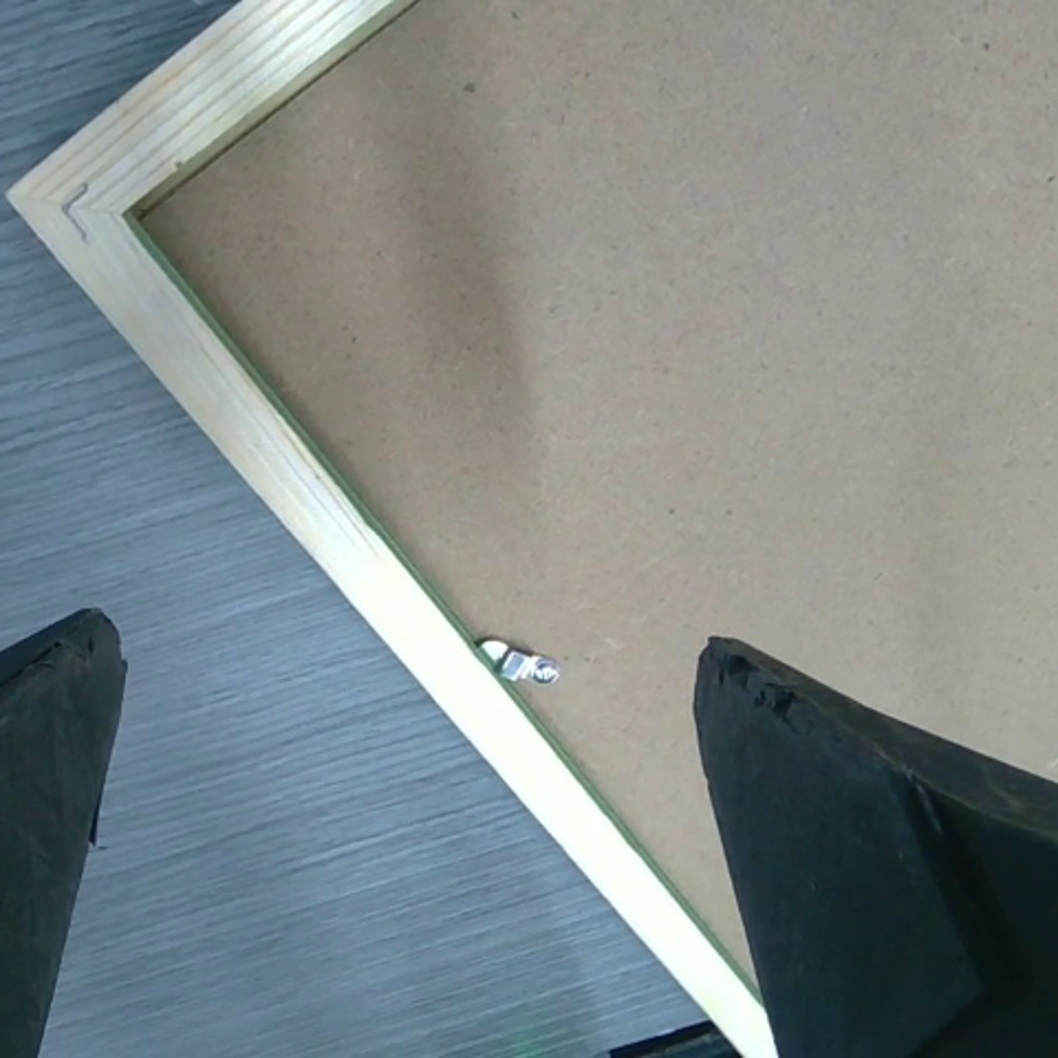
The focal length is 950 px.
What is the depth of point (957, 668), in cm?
27.1
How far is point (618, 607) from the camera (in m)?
0.248
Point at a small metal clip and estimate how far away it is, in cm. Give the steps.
Location: (516, 662)
Opposite edges: (481, 651), (555, 680)
Size in the image = √((555 − 481)² + (680 − 651)²) = 79 px
Real size ≈ 2.2 cm
Depth = focal length × real size / size in the image = 950 × 2.2 / 79 = 26.5 cm
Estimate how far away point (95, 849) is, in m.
0.263
